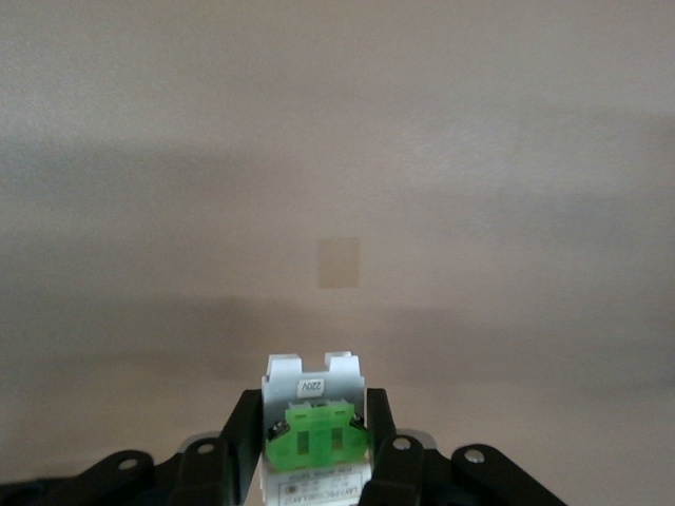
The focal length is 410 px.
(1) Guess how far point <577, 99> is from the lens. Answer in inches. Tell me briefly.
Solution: Point <577, 99> is at a depth of 8.9 in.
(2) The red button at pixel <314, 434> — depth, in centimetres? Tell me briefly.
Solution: Along the camera's viewing axis, the red button at pixel <314, 434> is 14.0 cm out.
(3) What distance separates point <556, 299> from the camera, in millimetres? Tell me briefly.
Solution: From where the picture was taken, point <556, 299> is about 251 mm away.
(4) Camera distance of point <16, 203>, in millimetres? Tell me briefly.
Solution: Along the camera's viewing axis, point <16, 203> is 205 mm out.
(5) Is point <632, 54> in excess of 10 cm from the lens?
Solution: yes
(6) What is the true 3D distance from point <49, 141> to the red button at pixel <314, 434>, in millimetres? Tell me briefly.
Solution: distance from point <49, 141> to the red button at pixel <314, 434> is roughly 190 mm
